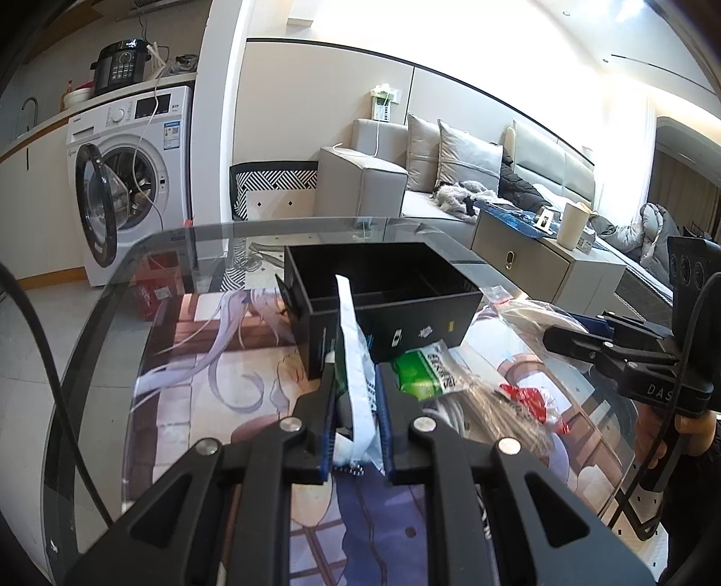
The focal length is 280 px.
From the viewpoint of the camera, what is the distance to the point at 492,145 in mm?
1341

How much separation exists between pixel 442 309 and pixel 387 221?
17.96 inches

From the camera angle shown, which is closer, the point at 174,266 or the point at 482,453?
the point at 482,453

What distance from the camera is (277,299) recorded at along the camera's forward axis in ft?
1.062

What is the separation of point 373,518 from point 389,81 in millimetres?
1880

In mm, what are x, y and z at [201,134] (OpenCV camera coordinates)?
(-600, -635, 793)

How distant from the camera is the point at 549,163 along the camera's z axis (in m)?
1.795

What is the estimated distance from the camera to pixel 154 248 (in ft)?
1.307

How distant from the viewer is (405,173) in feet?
3.061

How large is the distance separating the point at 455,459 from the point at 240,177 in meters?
1.650

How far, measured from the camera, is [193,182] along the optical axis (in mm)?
892

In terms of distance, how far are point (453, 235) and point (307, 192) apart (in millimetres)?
931

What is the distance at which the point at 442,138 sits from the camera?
126.8 centimetres

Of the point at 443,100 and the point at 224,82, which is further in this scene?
the point at 443,100

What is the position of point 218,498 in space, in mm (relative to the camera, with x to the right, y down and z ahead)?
(-38, 54, 53)

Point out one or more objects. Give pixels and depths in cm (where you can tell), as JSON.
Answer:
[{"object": "open black box", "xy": [405, 326], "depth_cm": 23.8}, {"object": "flat white printed pouch", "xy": [354, 333]}, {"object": "green pack", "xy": [423, 369], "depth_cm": 21.0}]

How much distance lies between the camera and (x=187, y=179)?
88.8cm

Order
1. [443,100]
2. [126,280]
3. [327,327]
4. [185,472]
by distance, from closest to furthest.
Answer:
[185,472]
[327,327]
[126,280]
[443,100]
